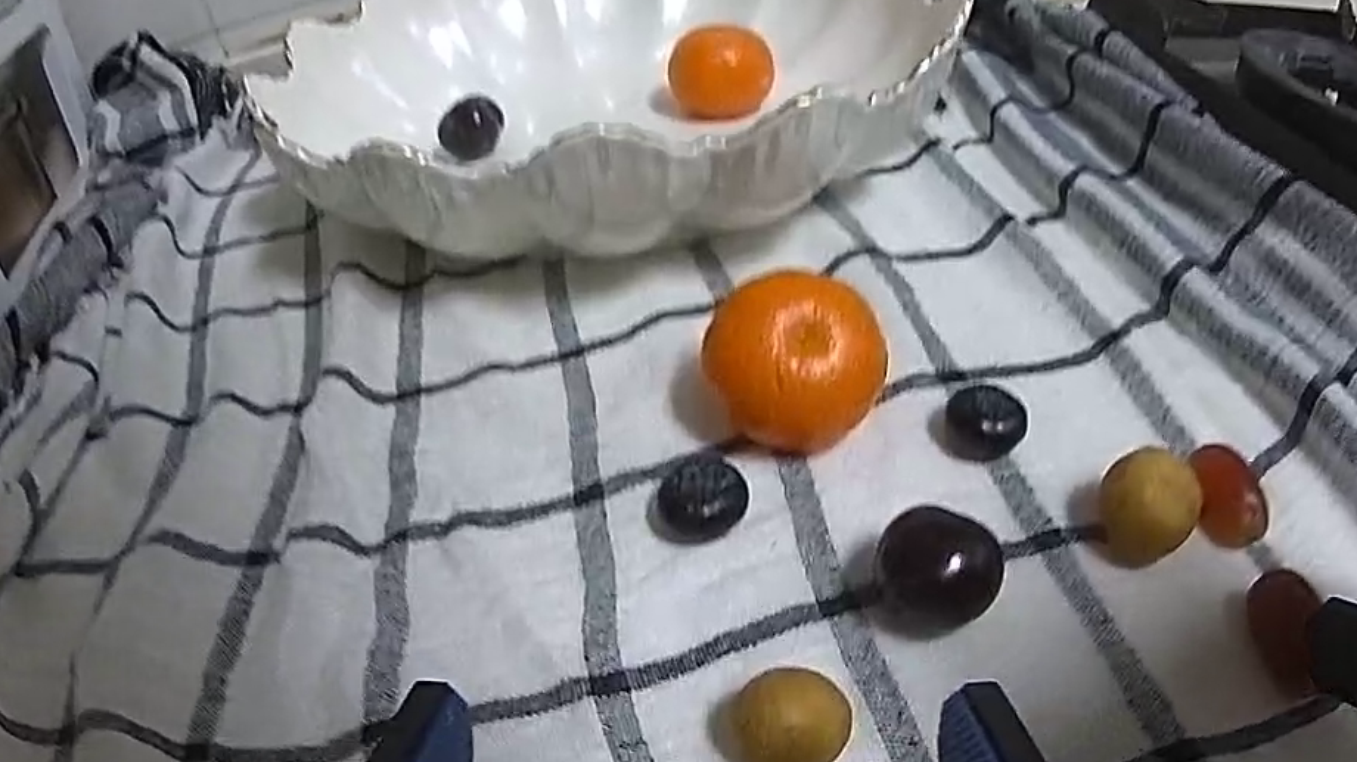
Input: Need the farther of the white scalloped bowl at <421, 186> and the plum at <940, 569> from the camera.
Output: white scalloped bowl
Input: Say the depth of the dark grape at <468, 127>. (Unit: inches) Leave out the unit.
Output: 13.4
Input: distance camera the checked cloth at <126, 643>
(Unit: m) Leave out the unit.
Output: 0.201
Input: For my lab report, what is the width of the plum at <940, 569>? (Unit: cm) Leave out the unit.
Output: 2.8
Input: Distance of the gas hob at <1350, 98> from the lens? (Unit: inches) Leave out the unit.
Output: 11.6
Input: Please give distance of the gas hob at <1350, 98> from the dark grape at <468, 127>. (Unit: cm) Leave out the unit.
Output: 37.7
